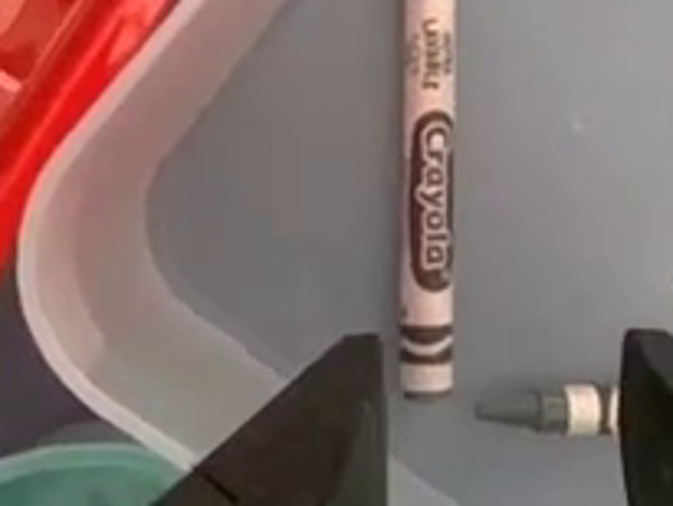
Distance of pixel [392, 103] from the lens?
17.6 cm
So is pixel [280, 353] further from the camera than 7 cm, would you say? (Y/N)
Y
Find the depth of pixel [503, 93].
17.9 cm
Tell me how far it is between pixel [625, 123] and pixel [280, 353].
7.1 cm
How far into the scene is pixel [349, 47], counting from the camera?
17.4 cm
